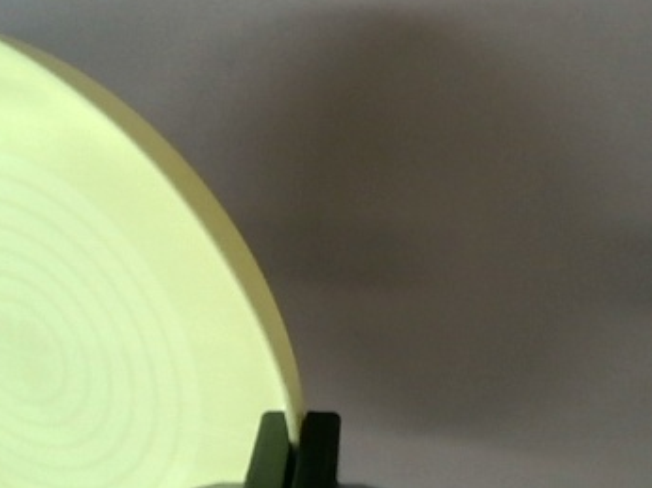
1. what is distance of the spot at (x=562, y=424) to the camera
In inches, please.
roughly 12.3in
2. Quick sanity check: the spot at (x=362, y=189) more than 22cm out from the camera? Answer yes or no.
yes
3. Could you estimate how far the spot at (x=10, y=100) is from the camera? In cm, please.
roughly 15.8cm
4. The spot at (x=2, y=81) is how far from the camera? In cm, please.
roughly 15.7cm
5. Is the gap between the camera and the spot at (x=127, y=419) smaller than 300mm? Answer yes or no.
yes
